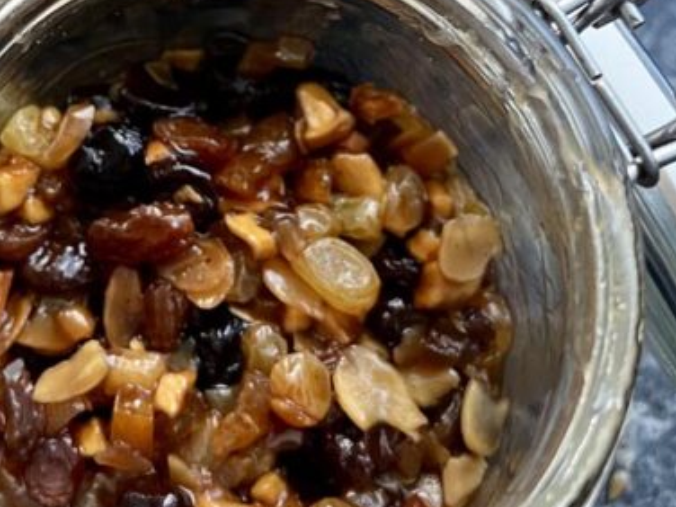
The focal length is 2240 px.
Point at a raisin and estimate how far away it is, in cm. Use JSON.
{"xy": [139, 234], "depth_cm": 31.5}
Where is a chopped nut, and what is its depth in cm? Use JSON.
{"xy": [374, 392], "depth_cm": 31.2}
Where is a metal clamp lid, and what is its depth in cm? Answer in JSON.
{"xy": [662, 173], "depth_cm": 31.7}
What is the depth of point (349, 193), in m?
0.32
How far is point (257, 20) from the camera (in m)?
0.34
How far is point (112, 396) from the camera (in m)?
0.31
